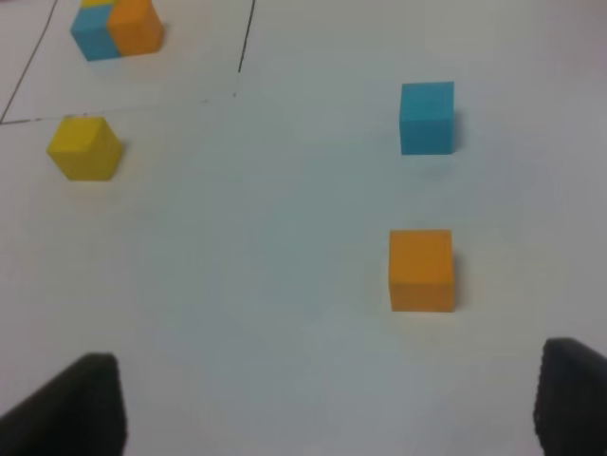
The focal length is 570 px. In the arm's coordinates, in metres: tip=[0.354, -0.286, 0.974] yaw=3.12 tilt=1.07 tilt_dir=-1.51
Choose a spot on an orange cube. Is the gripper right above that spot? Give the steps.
Orange cube: pixel (422, 271)
Where the gripper would land: below the image
Gap right in the image: about 0.044 m
Gap up in the image: about 0.153 m
Image right, in the arm's axes = (cos(yaw), sin(yaw)) = (cos(3.12), sin(3.12)) = (-1.000, 0.022)
Image up, in the arm's axes = (-sin(yaw), cos(yaw)) = (-0.022, -1.000)
Move = gap right * image right + gap up * image up = 0.044 * (-1.000, 0.022) + 0.153 * (-0.022, -1.000) = (-0.047, -0.152) m
Target = tip + move = (0.354, -0.286) + (-0.047, -0.152) = (0.307, -0.438) m
Length of the move = sqrt((-0.047)^2 + (-0.152)^2) = 0.159 m
Lined up (within 0.02 m)? 0.159 >= 0.02, so no
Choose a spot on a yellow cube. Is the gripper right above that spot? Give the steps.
Yellow cube: pixel (86, 146)
Where the gripper would land: below the image
Gap right in the image: about -0.217 m
Gap up in the image: about 0.309 m
Image right, in the arm's axes = (cos(yaw), sin(yaw)) = (cos(3.12), sin(3.12)) = (-1.000, 0.022)
Image up, in the arm's axes = (-sin(yaw), cos(yaw)) = (-0.022, -1.000)
Move = gap right * image right + gap up * image up = -0.217 * (-1.000, 0.022) + 0.309 * (-0.022, -1.000) = (0.210, -0.314) m
Target = tip + move = (0.354, -0.286) + (0.210, -0.314) = (0.564, -0.600) m
Length of the move = sqrt(0.210^2 + (-0.314)^2) = 0.378 m
Lined up (within 0.02 m)? 0.378 >= 0.02, so no
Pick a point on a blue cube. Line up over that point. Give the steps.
Blue cube: pixel (427, 116)
Where the gripper would land: below the image
Gap right in the image: about 0.065 m
Gap up in the image: about 0.287 m
Image right, in the arm's axes = (cos(yaw), sin(yaw)) = (cos(3.12), sin(3.12)) = (-1.000, 0.022)
Image up, in the arm's axes = (-sin(yaw), cos(yaw)) = (-0.022, -1.000)
Move = gap right * image right + gap up * image up = 0.065 * (-1.000, 0.022) + 0.287 * (-0.022, -1.000) = (-0.071, -0.286) m
Target = tip + move = (0.354, -0.286) + (-0.071, -0.286) = (0.283, -0.572) m
Length of the move = sqrt((-0.071)^2 + (-0.286)^2) = 0.295 m
Already lined up (within 0.02 m)? 0.295 >= 0.02, so no
